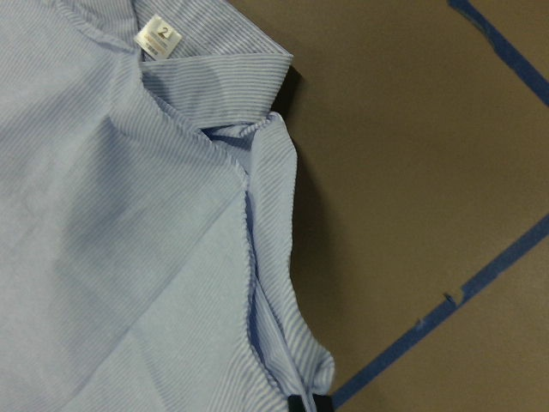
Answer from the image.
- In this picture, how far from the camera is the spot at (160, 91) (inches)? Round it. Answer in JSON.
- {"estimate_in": 10}
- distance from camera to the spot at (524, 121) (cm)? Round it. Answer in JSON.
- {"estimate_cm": 24}
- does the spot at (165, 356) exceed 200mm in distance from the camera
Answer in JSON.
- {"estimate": true}
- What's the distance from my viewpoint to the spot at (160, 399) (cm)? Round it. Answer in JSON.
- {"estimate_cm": 25}
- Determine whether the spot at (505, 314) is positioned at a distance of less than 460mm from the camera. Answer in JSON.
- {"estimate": true}
